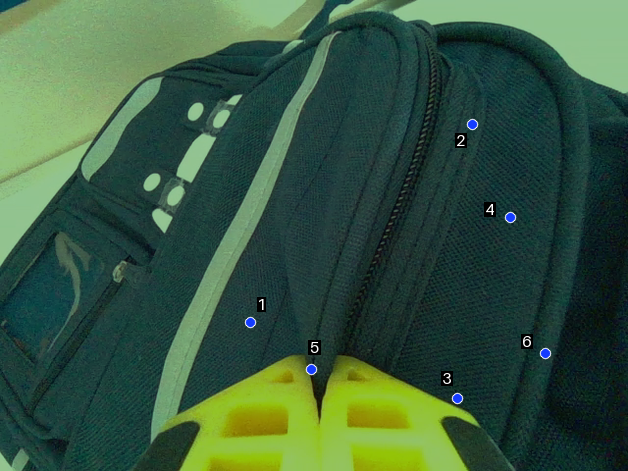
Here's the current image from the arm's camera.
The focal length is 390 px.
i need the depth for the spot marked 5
roughly 0.08 m
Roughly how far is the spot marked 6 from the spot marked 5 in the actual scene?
roughly 0.05 m
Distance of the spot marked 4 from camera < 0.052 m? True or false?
false
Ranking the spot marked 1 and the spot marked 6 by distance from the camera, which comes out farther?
the spot marked 1
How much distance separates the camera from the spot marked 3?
roughly 0.09 m
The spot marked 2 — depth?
roughly 0.10 m
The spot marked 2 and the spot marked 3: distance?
roughly 0.07 m
